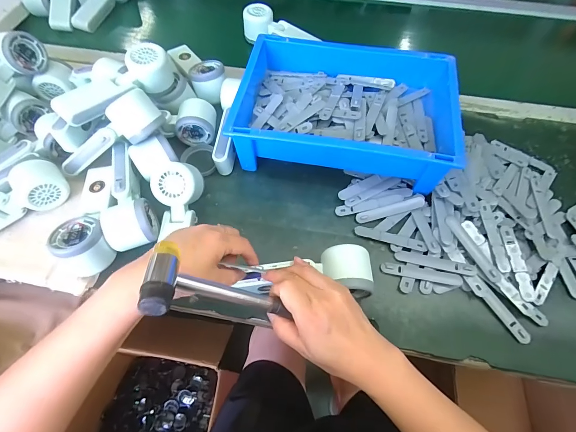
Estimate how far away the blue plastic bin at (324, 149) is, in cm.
46.4
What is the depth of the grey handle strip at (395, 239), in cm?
41.2
